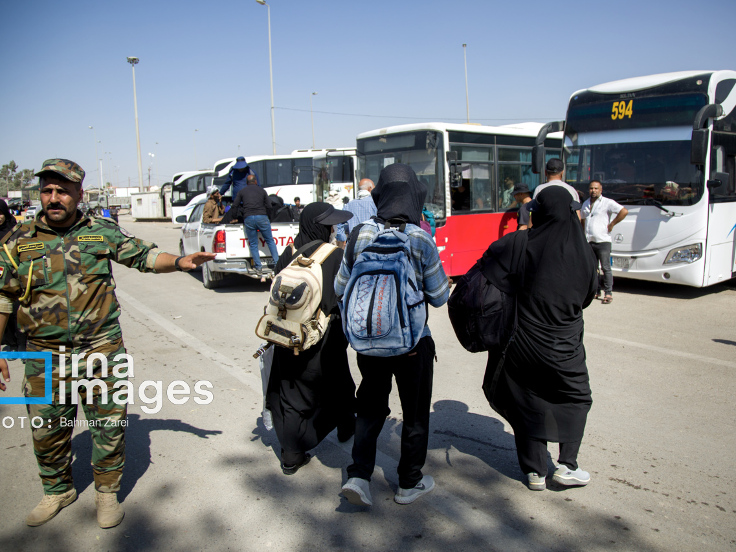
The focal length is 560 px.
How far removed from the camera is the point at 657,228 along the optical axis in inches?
344

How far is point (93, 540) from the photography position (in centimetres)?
297

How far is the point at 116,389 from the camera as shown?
10.2 feet

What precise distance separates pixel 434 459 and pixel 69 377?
2.31 m

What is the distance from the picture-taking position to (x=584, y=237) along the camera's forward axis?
10.5 ft

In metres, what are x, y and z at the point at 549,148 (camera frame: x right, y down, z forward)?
(4.21, -2.95, 12.89)

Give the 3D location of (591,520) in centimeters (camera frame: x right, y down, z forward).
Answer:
(121, 133, 303)

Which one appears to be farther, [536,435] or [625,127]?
[625,127]

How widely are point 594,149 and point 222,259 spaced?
6.78m

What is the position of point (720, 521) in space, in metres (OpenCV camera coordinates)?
(1.90, 1.32, 3.00)

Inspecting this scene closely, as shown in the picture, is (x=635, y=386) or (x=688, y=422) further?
(x=635, y=386)

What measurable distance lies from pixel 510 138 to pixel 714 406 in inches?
307

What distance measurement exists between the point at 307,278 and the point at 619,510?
2194 millimetres

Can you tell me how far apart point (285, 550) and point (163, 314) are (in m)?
6.52

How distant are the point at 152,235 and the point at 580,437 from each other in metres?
25.1

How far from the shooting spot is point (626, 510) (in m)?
3.12

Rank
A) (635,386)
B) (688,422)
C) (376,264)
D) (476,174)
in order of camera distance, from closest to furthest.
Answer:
(376,264) → (688,422) → (635,386) → (476,174)

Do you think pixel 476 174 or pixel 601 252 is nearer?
pixel 601 252

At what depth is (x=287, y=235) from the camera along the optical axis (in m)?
10.1

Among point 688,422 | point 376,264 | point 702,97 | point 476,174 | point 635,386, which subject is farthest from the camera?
point 476,174

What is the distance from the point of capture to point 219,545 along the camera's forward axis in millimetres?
2882

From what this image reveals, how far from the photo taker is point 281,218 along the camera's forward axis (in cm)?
1095

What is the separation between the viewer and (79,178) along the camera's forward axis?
10.0ft
